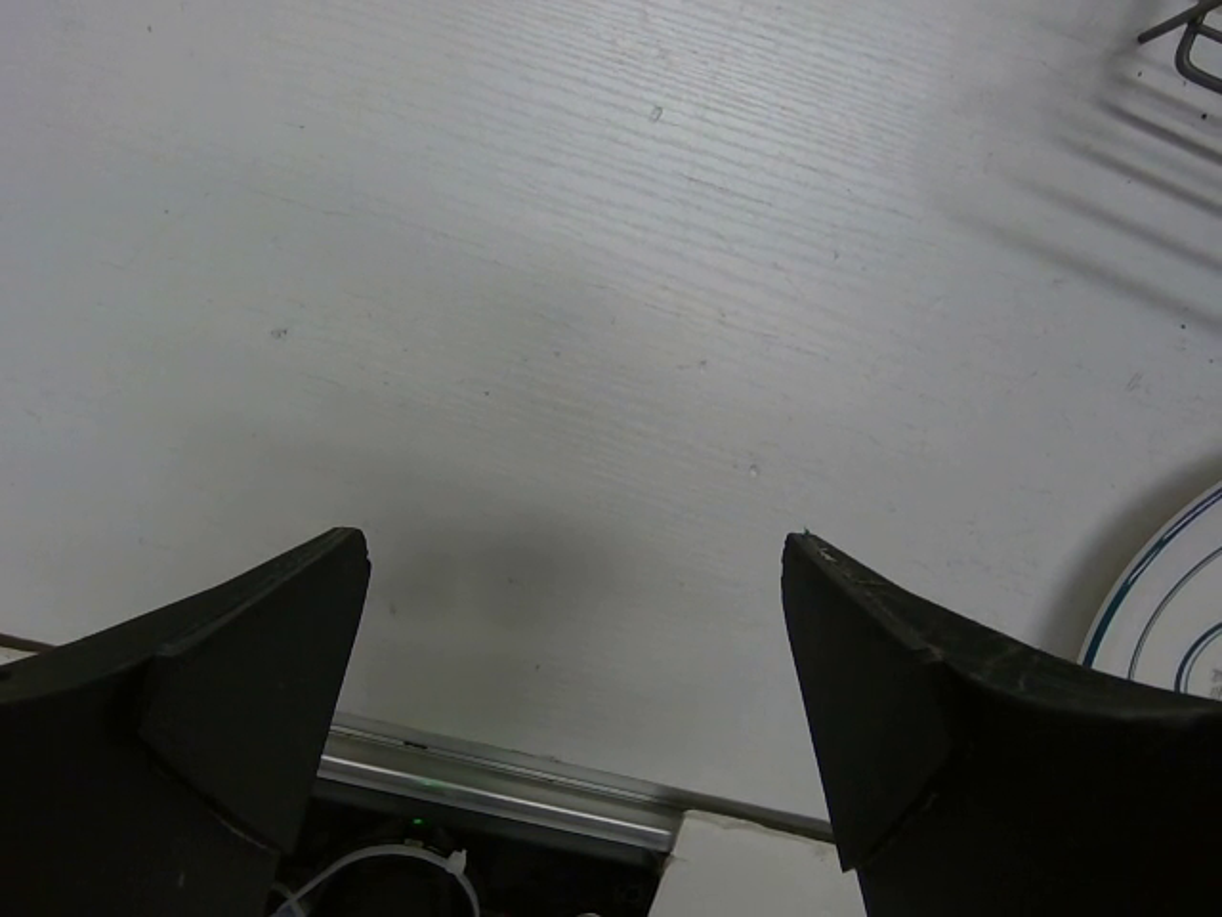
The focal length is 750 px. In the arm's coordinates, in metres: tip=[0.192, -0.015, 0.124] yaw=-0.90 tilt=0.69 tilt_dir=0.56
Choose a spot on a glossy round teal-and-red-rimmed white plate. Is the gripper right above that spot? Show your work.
Glossy round teal-and-red-rimmed white plate: pixel (1156, 631)
Going straight down, the gripper lands at: (553, 446)
Error right in the picture ≈ 0.236 m
Error up in the picture ≈ -0.075 m
Picture right, in the arm's axes = (cos(yaw), sin(yaw)) = (cos(-0.90), sin(-0.90)) = (0.622, -0.783)
Picture up, in the arm's axes = (-sin(yaw), cos(yaw)) = (0.783, 0.622)
Move = error right × picture right + error up × picture up = 0.236 × (0.622, -0.783) + (-0.075) × (0.783, 0.622) = (0.088, -0.231) m
New position = tip + move = (0.192, -0.015) + (0.088, -0.231) = (0.280, -0.246) m
Length of the move = √(0.088² + (-0.231)²) = 0.247 m
Lined up (within 0.02 m)? 0.247 ≥ 0.02, so no
